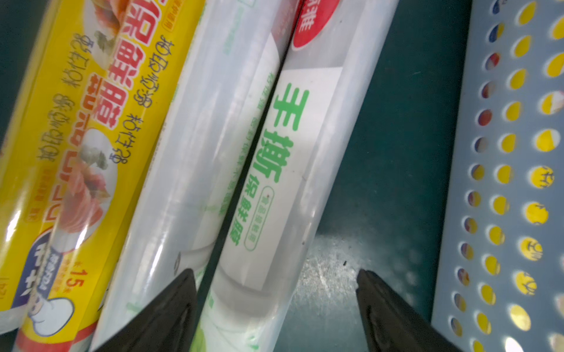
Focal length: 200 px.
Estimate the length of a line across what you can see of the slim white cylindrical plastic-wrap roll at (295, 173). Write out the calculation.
Actual span ≈ 4.3 cm
Endpoints: (252, 159), (331, 186)
Span in the image = √((331 - 252)² + (186 - 159)²) = 83 px
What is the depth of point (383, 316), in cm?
7.8
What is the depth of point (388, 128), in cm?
13.7
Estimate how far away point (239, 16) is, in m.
0.092
